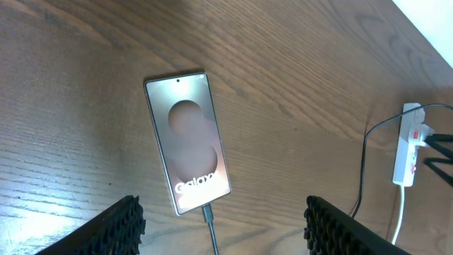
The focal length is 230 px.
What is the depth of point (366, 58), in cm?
48.7
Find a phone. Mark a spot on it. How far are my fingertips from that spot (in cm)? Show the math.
Where the fingertips would meet: pixel (226, 209), depth ≈ 9.5 cm
Phone: pixel (178, 95), depth ≈ 26.8 cm
Ahead = object depth - fingertip depth = 26.8 - 9.5 = 17.3 cm
Right of the fingertips ≈ -5.7 cm
Down from the fingertips ≈ -7.2 cm
Total distance = √(ahead² + right² + down²) = √(17.3² + (-5.7)² + (-7.2)²) = 19.6 cm
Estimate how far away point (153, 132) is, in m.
0.26
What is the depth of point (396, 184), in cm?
57.3
